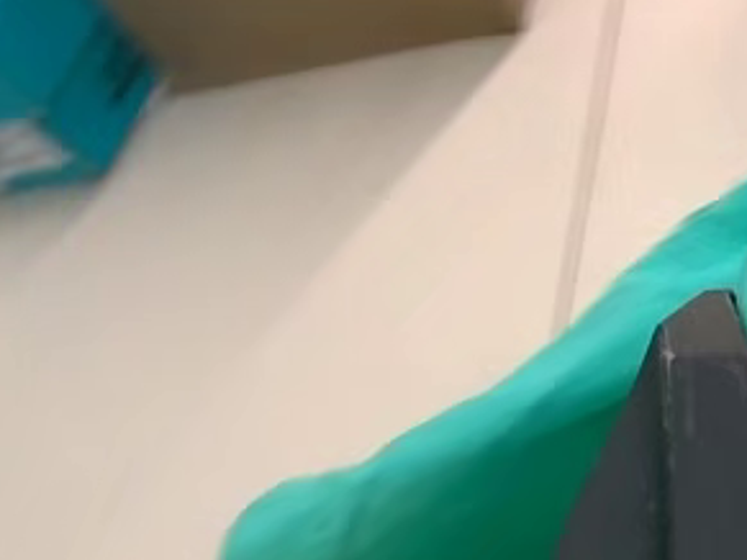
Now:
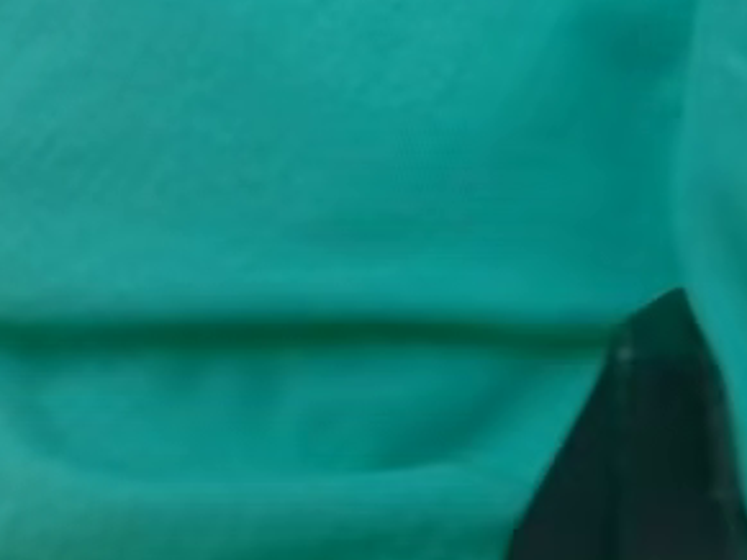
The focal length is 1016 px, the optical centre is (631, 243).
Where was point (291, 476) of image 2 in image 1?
out of view
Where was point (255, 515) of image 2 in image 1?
out of view
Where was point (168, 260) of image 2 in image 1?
out of view
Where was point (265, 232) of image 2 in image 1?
out of view
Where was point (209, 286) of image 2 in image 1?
out of view
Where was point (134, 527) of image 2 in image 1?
out of view
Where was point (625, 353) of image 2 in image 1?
on the gripper
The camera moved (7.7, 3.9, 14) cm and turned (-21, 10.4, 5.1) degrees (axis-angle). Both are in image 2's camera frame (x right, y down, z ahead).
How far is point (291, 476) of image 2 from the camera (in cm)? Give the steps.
In image 1: out of view, so can't triangulate
Depth by eye ≈ 8.9 cm
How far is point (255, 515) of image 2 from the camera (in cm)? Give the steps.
In image 1: out of view, so can't triangulate
Depth by eye ≈ 8.7 cm
